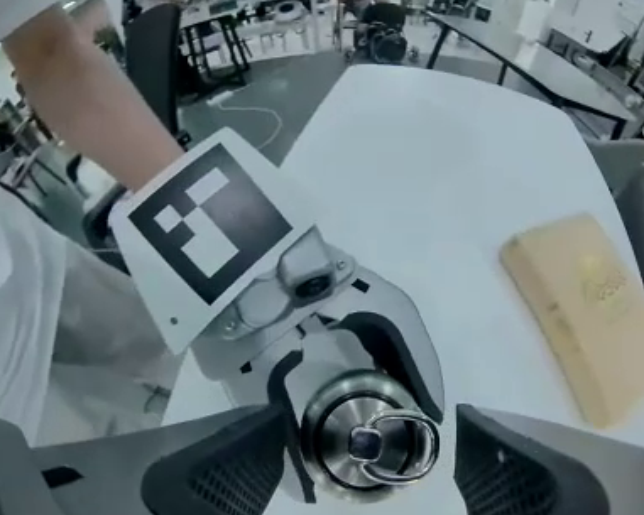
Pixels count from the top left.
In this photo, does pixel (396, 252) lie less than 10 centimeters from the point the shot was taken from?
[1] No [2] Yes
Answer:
[1] No
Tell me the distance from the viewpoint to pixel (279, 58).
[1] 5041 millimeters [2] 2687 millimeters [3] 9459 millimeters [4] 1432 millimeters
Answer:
[2] 2687 millimeters
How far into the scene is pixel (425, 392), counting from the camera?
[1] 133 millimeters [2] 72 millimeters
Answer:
[1] 133 millimeters
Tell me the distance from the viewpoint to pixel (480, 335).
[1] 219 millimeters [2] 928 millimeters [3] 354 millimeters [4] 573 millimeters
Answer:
[1] 219 millimeters
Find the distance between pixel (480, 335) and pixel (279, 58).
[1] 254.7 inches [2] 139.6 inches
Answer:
[2] 139.6 inches
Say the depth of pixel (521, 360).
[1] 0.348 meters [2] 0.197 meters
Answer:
[2] 0.197 meters
